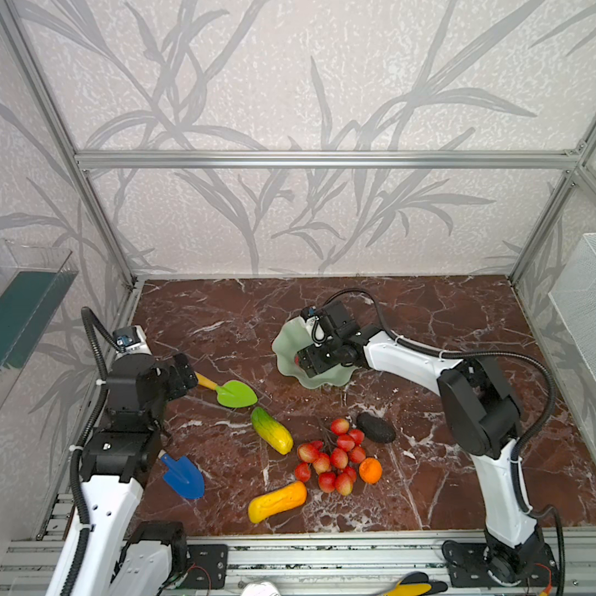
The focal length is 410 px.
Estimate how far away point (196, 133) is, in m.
0.94
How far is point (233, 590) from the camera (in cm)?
73.8
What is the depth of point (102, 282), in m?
1.14
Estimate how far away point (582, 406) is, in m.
1.00
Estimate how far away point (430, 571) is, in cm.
75.8
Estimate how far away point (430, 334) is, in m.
1.11
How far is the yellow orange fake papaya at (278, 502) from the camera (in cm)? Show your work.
Actual span: about 12.3 cm
Edge pixels: (248, 513), (307, 490)
Span in the image = sqrt((307 - 248)^2 + (513 - 490)^2) = 63 px
Distance from the camera = focal length * actual span / span in the image = 410 * 12.3 / 63 = 80.0 cm
